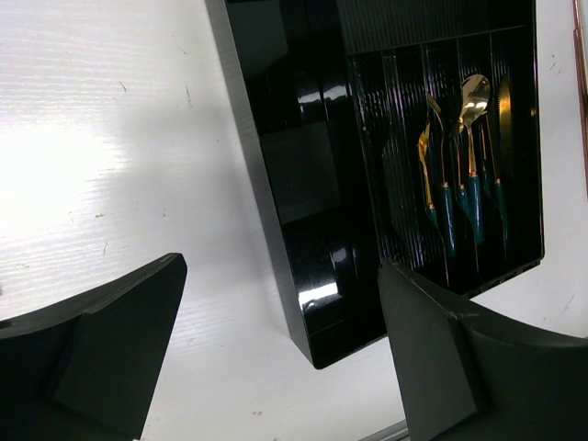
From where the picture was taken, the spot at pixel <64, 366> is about 74mm away.
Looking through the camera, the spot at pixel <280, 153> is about 314mm away.
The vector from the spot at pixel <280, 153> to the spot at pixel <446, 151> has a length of 178mm.
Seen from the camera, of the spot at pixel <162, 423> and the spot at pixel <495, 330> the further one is the spot at pixel <162, 423>.
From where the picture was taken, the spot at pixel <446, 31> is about 329mm away.
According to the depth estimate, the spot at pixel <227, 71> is 275mm from the camera.
